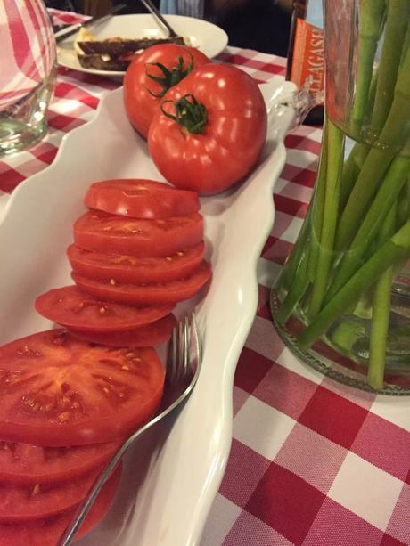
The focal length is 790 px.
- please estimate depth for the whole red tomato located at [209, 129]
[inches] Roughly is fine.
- Somewhere near 23 inches.
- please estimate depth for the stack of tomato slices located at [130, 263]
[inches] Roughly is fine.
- Somewhere near 20 inches.
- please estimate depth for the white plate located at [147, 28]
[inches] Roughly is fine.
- Somewhere near 36 inches.
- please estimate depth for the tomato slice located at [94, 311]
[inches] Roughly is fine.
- Somewhere near 19 inches.
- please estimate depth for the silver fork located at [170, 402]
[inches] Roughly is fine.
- Somewhere near 18 inches.
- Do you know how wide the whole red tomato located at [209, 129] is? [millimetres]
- Just about 83 millimetres.
